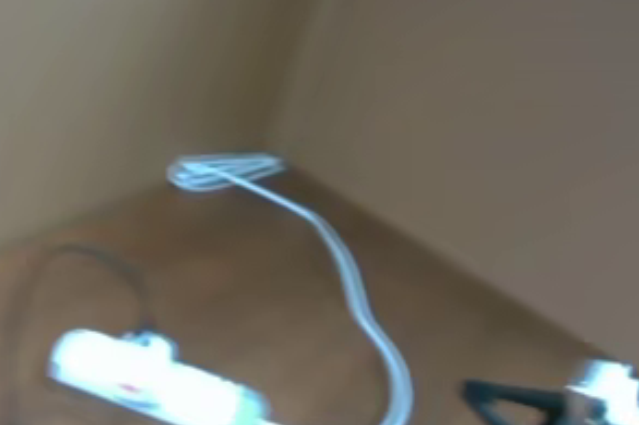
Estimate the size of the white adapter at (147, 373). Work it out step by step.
Actual span ≈ 21.3 cm
Opposite edges: (60, 340), (264, 418)
Apparent span = √((264 − 60)² + (418 − 340)²) = 218 px
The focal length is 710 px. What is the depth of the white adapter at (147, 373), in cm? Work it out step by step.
Depth = focal length × actual span / apparent span = 710 × 21.3 / 218 = 69.4 cm
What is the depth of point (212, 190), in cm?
104.3
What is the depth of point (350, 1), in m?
1.013
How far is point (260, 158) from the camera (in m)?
1.146
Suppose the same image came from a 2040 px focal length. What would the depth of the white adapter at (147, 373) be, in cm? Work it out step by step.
Depth = focal length × actual span / apparent span = 2040 × 21.3 / 218 = 199.3 cm
